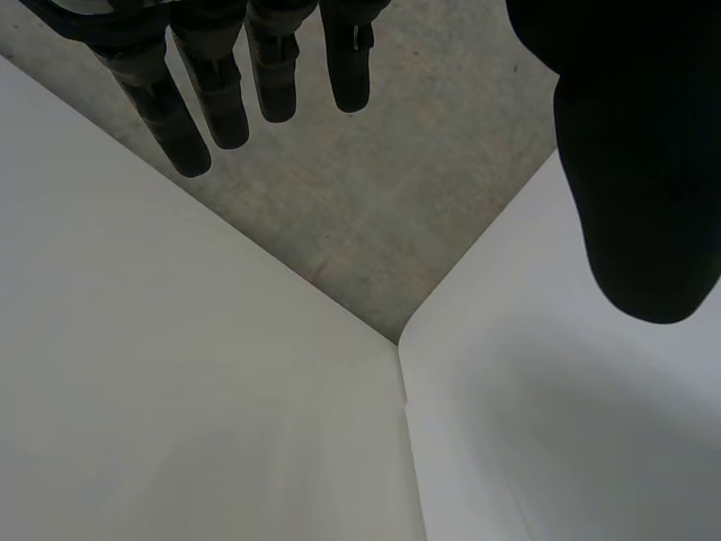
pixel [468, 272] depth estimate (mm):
517
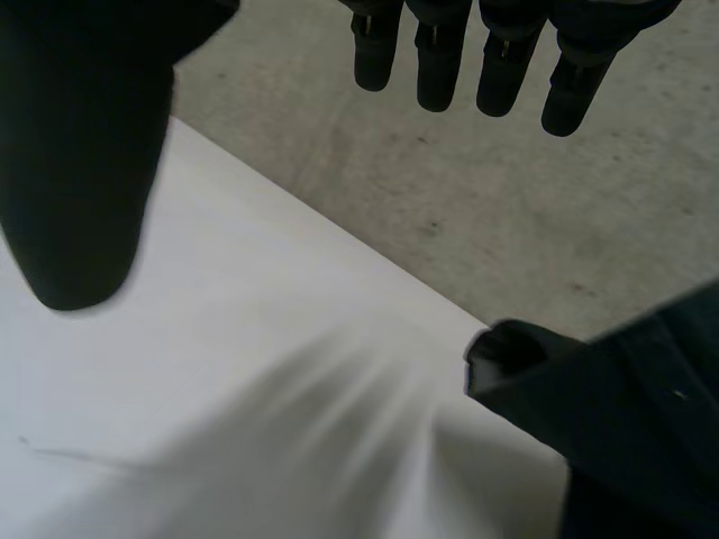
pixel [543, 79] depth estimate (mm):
511
